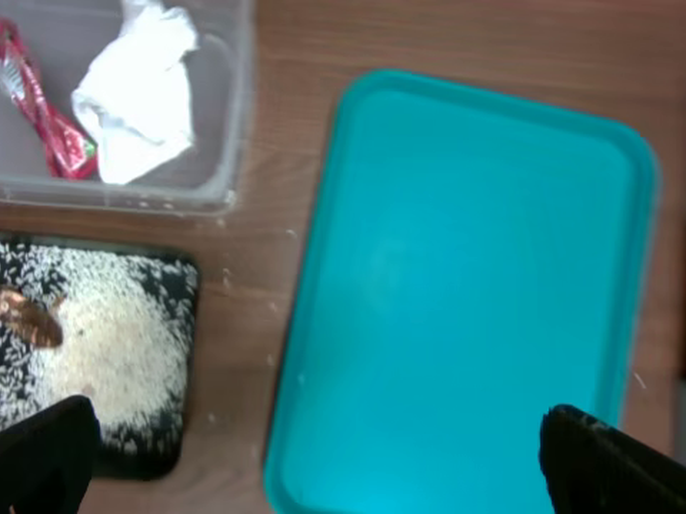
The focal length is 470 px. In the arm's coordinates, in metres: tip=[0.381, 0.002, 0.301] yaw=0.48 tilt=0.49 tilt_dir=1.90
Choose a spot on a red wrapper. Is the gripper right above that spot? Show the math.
Red wrapper: at (70, 152)
Where the gripper would land: (290, 307)
Offset right in the image ≈ -0.186 m
Offset up in the image ≈ 0.130 m
Image right, in the arm's axes = (cos(yaw), sin(yaw)) = (cos(0.48), sin(0.48)) = (0.887, 0.462)
Image up, in the arm's axes = (-sin(yaw), cos(yaw)) = (-0.462, 0.887)
Move = offset right × image right + offset up × image up = -0.186 × (0.887, 0.462) + 0.130 × (-0.462, 0.887) = (-0.225, 0.029) m
Target = tip + move = (0.381, 0.002) + (-0.225, 0.029) = (0.156, 0.031) m
Length of the move = √((-0.225)² + 0.029²) = 0.227 m
Lined up (within 0.02 m)? 0.227 ≥ 0.02, so no
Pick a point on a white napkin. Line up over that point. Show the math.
White napkin: at (130, 94)
Where the gripper would land: (290, 307)
Offset right in the image ≈ -0.134 m
Offset up in the image ≈ 0.174 m
Image right, in the arm's axes = (cos(yaw), sin(yaw)) = (cos(0.48), sin(0.48)) = (0.887, 0.462)
Image up, in the arm's axes = (-sin(yaw), cos(yaw)) = (-0.462, 0.887)
Move = offset right × image right + offset up × image up = -0.134 × (0.887, 0.462) + 0.174 × (-0.462, 0.887) = (-0.199, 0.092) m
Target = tip + move = (0.381, 0.002) + (-0.199, 0.092) = (0.182, 0.094) m
Length of the move = √((-0.199)² + 0.092²) = 0.219 m
Lined up before moving (within 0.02 m)? 0.219 ≥ 0.02, so no
